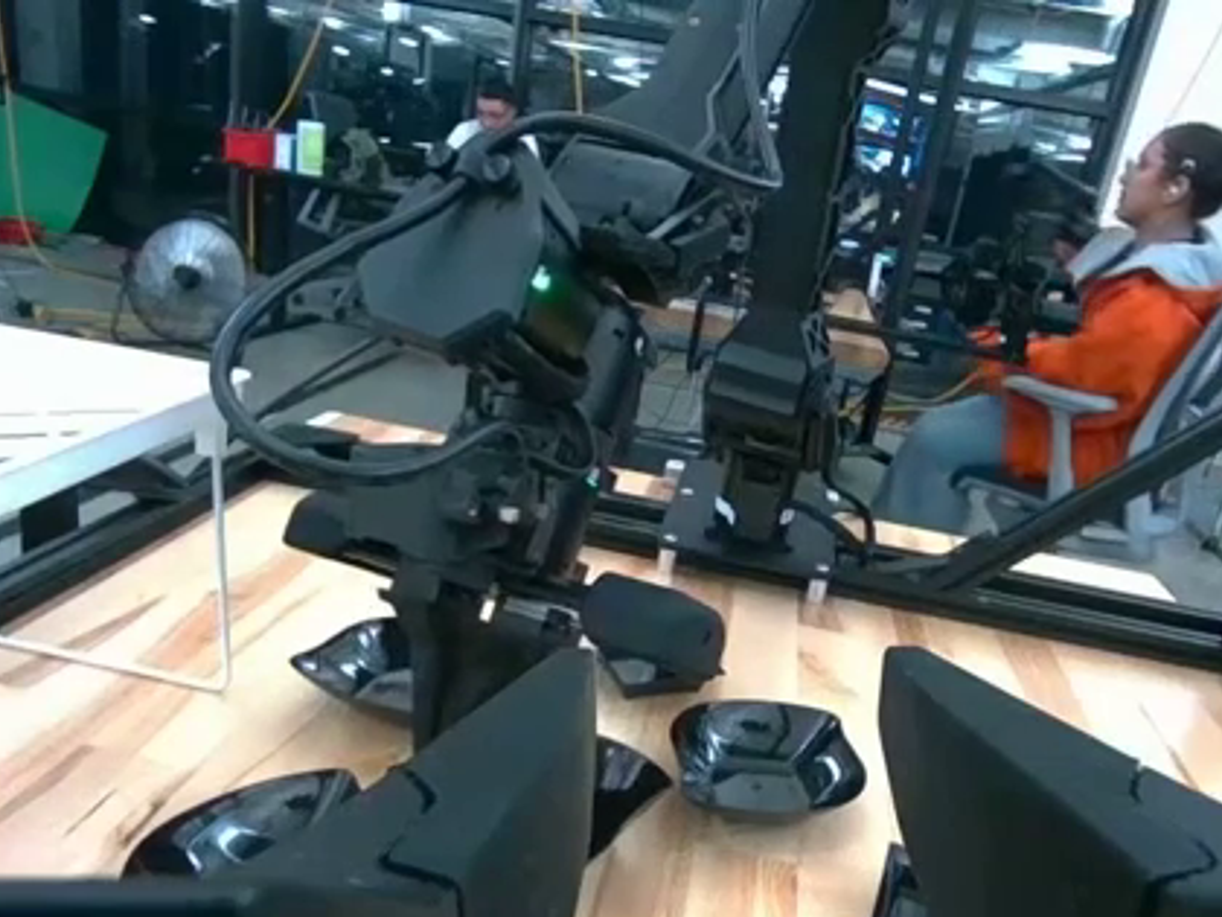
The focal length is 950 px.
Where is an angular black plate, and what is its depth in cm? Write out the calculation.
Position in the image: (772, 767)
Edges: (679, 761), (859, 761)
Size in pixels = 859 - 679 = 180 px
Actual size: about 8.4 cm
Depth = focal length * actual size / size in pixels = 950 * 8.4 / 180 = 44.3 cm
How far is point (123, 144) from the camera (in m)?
4.115
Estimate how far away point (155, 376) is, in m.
0.385
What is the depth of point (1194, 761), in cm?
52.7
